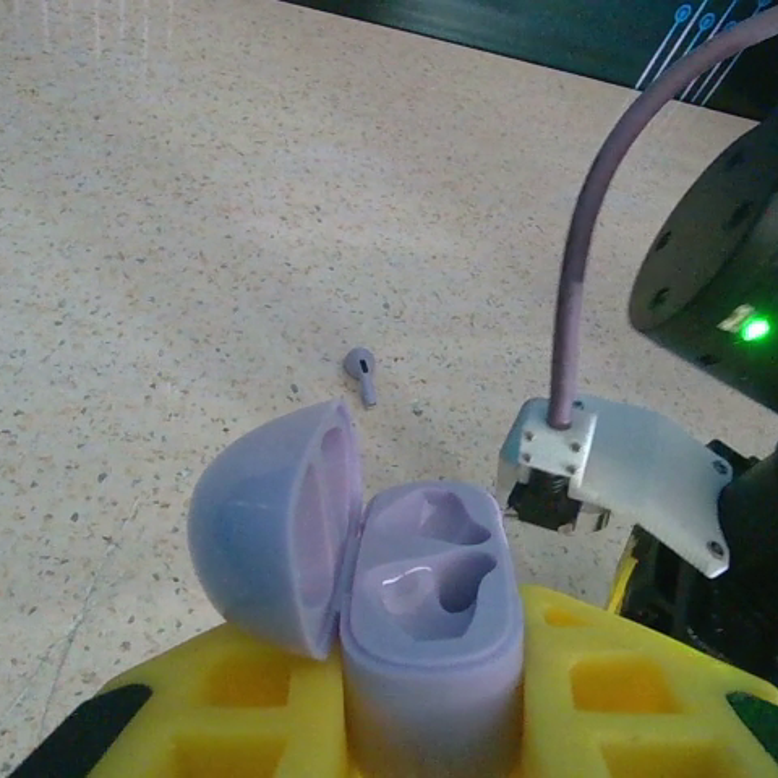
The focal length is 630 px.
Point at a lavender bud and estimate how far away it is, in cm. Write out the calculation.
Position in the image: (365, 373)
Endpoints: (359, 347), (361, 402)
Apparent size = √((361 - 359)² + (402 - 347)²) = 55 px
Actual size ≈ 2.8 cm
Depth = focal length × actual size / apparent size = 630 × 2.8 / 55 = 32.1 cm
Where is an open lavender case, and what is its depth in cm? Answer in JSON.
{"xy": [436, 592], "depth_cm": 7.7}
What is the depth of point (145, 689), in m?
0.061
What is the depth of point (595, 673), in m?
0.067
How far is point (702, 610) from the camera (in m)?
0.187
